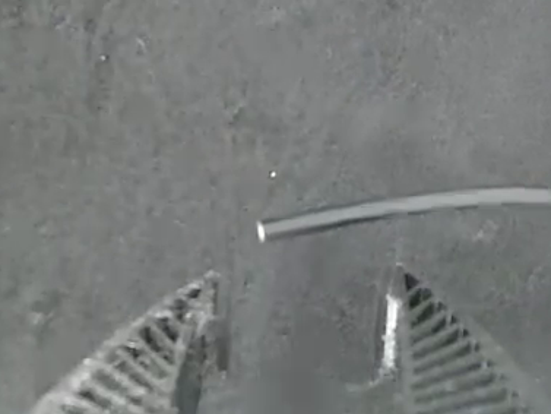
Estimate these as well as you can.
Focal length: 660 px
the surface at (171,230) observed depth (millimeters) = 147
camera depth of the surface at (323,174) (millimeters) = 149
the surface at (274,183) camera range (millimeters) = 148
the surface at (16,128) distance from viewpoint (millimeters) = 146
line length the surface at (170,13) to the surface at (171,230) (millimeters) = 48
